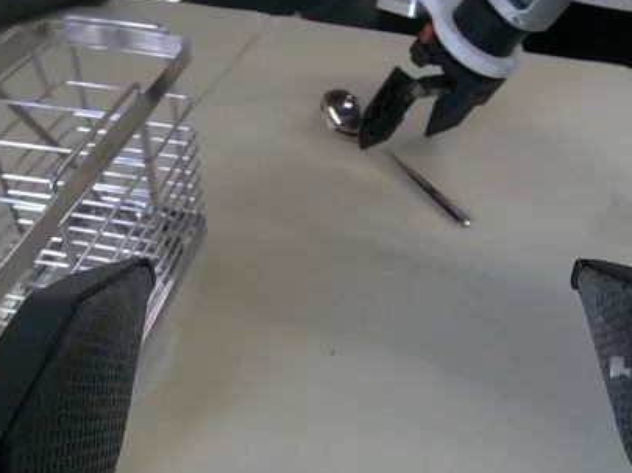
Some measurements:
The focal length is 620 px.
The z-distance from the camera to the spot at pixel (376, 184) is 0.451 meters.
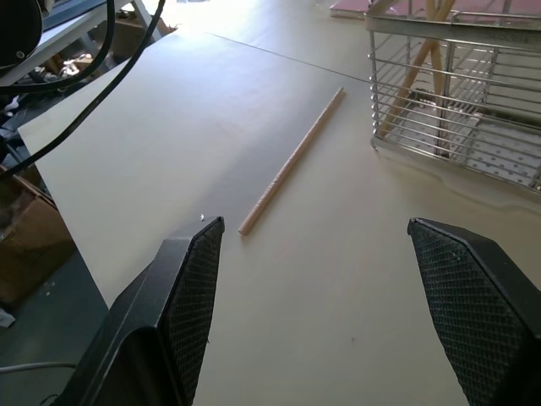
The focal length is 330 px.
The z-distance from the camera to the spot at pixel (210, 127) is 0.464 meters.
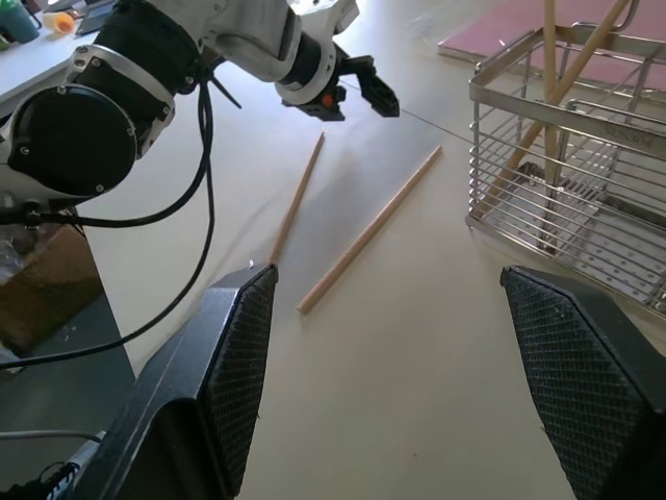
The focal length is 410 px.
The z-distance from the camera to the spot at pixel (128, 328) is 0.376 meters.
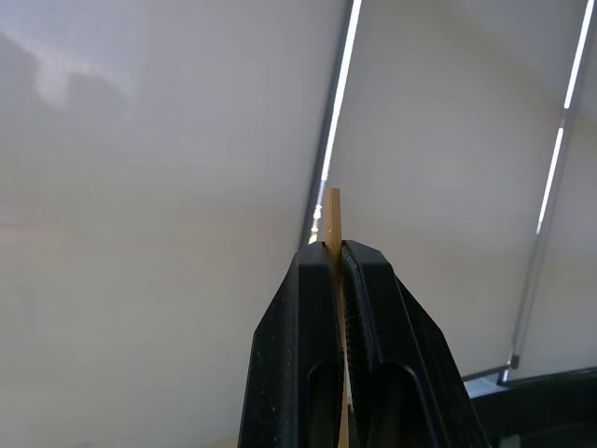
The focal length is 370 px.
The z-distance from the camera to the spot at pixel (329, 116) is 0.741 meters.
